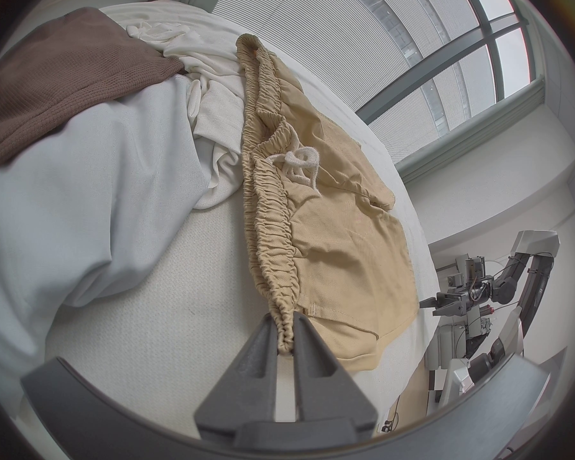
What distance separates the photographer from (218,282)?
10.2cm

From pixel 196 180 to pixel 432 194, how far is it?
88.57 inches

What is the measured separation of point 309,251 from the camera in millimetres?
118

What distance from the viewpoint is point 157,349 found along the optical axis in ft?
0.204

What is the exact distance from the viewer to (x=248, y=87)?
0.126 m

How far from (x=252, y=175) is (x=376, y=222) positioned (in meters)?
0.279

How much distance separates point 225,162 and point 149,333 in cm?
12.8

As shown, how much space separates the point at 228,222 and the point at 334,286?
9.7 centimetres

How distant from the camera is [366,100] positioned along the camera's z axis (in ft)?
3.542

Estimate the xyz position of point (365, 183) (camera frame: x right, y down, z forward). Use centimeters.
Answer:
(15.2, -9.0, 29.7)

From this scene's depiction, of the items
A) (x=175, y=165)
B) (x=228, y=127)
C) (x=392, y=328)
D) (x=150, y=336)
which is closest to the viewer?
(x=150, y=336)

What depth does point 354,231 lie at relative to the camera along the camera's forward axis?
23.5cm

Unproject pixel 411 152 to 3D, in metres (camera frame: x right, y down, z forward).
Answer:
(1.334, -0.820, 1.428)

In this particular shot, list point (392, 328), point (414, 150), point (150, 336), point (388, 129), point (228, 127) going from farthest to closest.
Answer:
1. point (414, 150)
2. point (388, 129)
3. point (392, 328)
4. point (228, 127)
5. point (150, 336)

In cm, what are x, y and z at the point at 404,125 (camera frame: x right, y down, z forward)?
(107.8, -94.3, 116.0)

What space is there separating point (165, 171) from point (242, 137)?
6.9 centimetres

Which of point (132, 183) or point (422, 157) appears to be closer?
point (132, 183)

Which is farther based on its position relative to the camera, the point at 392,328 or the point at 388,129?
the point at 388,129

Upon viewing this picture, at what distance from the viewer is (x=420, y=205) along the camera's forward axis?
63.15 inches

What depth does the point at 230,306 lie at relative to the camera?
0.325ft

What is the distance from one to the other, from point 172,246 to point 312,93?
0.573 metres

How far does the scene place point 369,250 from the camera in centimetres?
23.3

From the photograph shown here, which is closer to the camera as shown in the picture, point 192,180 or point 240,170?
point 192,180
